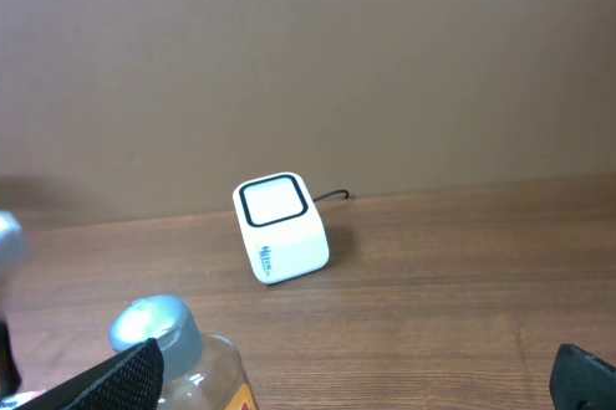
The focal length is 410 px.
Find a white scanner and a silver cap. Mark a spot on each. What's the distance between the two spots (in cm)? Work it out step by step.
White scanner: at (281, 227), depth ≈ 45.1 cm
Silver cap: at (157, 317), depth ≈ 16.0 cm
Difference in the image plane ≈ 2.7 cm
Depth difference = 45.1 - 16.0 = 29.1 cm
Distance = sqrt(difference in the image plane^2 + depth difference^2) = sqrt(2.7^2 + 29.1^2) = 29.2 cm
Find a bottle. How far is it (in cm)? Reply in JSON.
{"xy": [207, 409], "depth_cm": 16.9}
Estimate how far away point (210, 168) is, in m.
0.641
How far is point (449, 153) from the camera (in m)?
0.587
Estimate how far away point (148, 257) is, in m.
0.567
